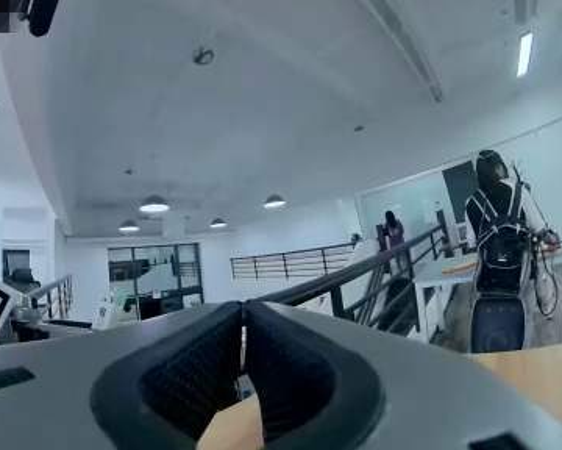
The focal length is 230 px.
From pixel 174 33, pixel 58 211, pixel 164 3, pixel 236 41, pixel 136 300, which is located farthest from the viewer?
pixel 136 300

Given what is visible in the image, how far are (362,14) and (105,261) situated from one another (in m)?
8.40

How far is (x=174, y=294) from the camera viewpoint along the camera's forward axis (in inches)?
287.83

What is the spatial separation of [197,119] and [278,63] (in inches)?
66.15

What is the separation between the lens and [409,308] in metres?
2.04

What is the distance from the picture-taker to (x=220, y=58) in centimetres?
237.3

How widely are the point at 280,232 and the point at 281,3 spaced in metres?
6.09

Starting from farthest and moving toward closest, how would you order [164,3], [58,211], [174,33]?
1. [58,211]
2. [174,33]
3. [164,3]

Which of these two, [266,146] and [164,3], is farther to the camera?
[266,146]

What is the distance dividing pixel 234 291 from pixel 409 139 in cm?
658.1

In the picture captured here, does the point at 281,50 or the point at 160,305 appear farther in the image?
the point at 160,305

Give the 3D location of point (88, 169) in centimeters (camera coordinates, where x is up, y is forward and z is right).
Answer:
(106.6, 392.2, -409.5)

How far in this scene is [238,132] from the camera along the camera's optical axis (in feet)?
13.85

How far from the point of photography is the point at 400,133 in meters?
4.91

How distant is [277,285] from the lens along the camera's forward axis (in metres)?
7.25

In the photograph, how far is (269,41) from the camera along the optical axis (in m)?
2.28

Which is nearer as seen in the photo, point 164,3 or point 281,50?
point 164,3

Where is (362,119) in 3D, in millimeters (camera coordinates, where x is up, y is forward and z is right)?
(2229, 4761, 1847)

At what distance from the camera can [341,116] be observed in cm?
446.1

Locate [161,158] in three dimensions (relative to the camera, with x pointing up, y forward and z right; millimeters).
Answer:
(1376, 4458, -2536)

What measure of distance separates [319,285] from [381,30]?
3188 millimetres

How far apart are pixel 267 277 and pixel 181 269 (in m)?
2.87

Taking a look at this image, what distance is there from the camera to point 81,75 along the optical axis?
6.163ft
